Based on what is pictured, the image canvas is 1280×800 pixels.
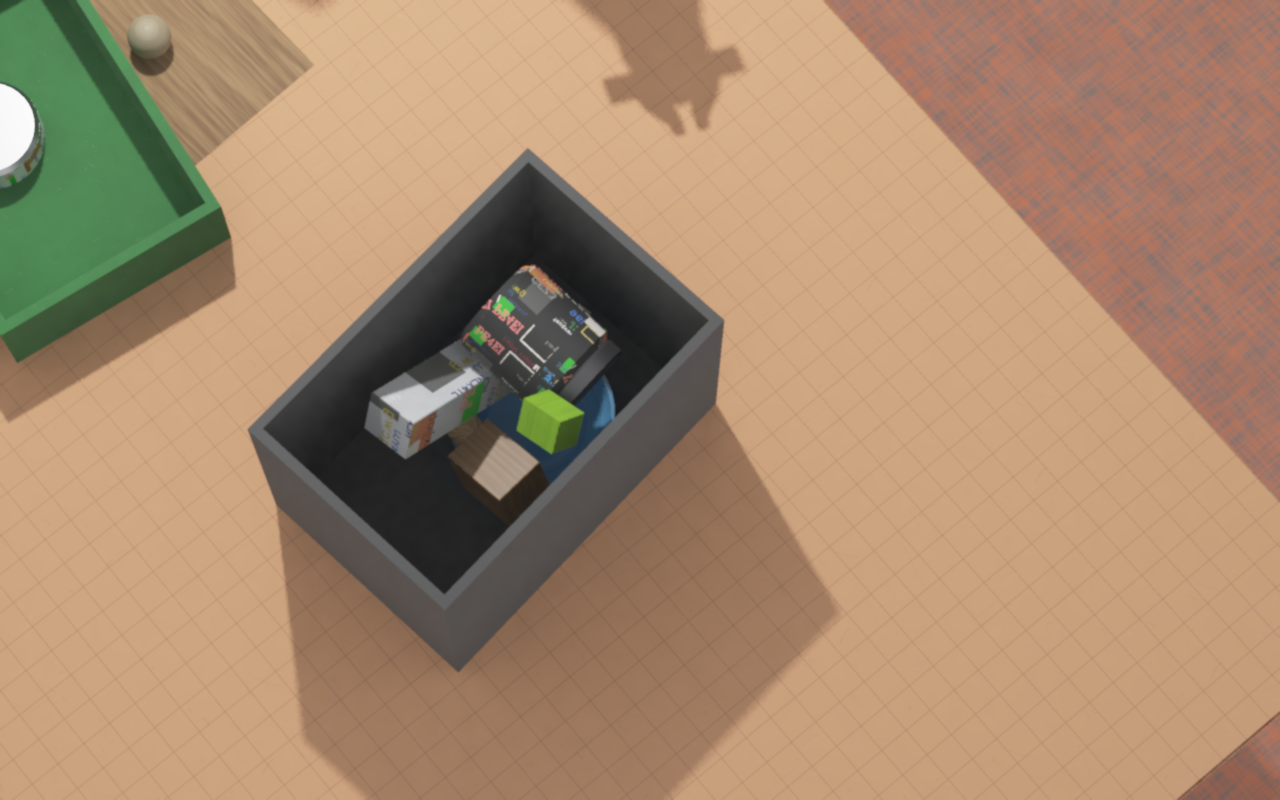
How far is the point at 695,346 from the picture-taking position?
250.0 cm

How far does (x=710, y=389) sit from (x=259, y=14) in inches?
20.01

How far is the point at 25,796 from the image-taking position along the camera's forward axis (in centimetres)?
262.4

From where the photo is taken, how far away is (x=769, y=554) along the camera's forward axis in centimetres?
268.3

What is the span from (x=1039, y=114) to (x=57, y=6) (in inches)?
51.09

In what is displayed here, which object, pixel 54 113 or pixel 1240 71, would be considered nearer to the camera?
pixel 54 113

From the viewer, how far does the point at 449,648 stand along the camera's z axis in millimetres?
2583

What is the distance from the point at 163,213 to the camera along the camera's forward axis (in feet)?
9.04

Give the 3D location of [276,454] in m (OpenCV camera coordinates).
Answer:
(-0.266, 0.040, 2.475)

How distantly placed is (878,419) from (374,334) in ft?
1.42

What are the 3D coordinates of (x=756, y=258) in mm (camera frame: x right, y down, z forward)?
(95, -115, 2752)

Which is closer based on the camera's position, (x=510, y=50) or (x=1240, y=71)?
(x=510, y=50)

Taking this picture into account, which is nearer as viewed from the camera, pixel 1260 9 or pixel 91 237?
pixel 91 237

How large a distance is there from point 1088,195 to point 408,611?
1343 millimetres

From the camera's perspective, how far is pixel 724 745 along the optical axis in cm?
263.9

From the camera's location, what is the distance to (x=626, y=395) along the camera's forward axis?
8.910 ft

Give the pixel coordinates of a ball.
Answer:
[149,36]

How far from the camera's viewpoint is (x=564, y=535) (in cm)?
260.3
